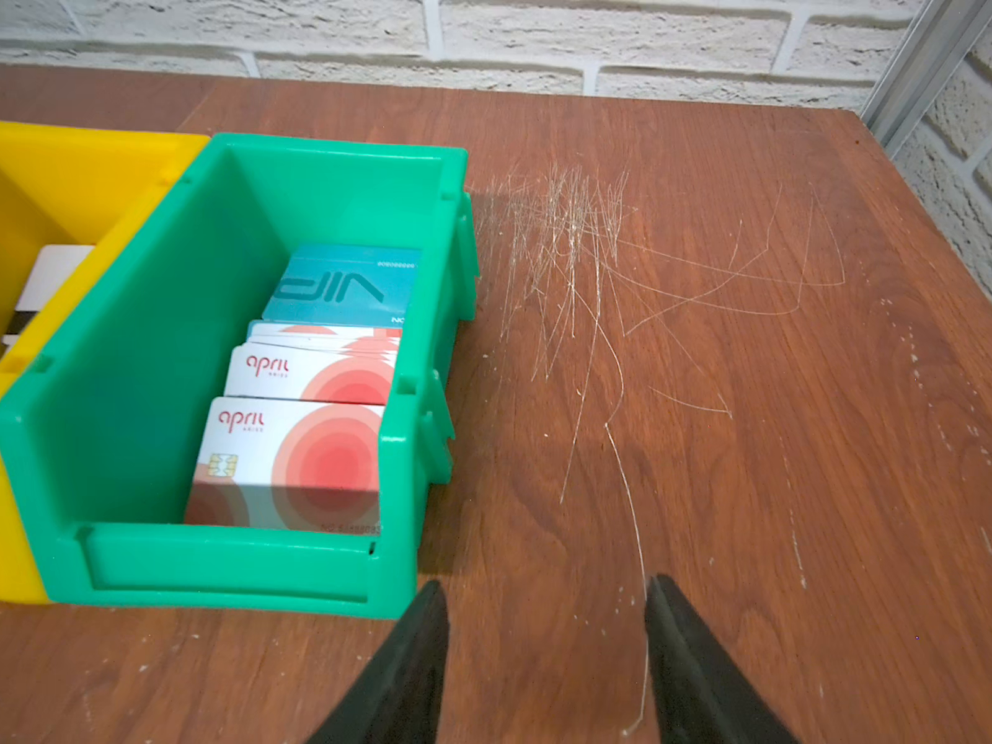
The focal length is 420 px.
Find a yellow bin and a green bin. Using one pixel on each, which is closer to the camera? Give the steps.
Yellow bin: pixel (65, 184), depth: about 21.0 cm
Green bin: pixel (98, 420), depth: about 13.5 cm
Comparison: 13.5 < 21.0
Closer to the camera: green bin
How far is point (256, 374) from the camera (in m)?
0.18
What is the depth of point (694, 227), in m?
0.30
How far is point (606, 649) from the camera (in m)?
0.16
